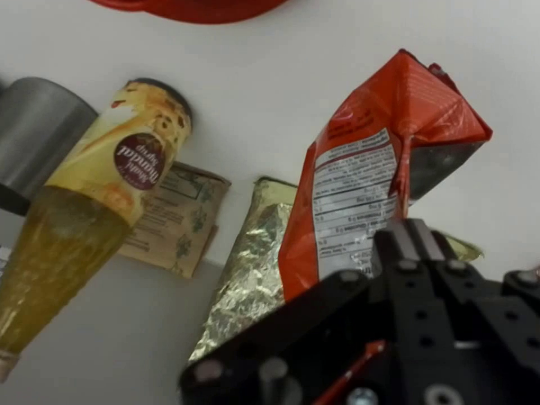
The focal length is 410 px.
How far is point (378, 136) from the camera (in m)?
0.196
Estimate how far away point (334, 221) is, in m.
0.196
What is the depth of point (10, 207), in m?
0.442
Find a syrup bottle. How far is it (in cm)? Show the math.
Pixel: (108, 174)
Edge pixels: (32, 200), (107, 260)
Size in pixels = √((107 − 32)² + (260 − 200)²) = 96 px
Physical size ≈ 7.5 cm
Distance = focal length × physical size / size in pixels = 410 × 7.5 / 96 = 32.0 cm
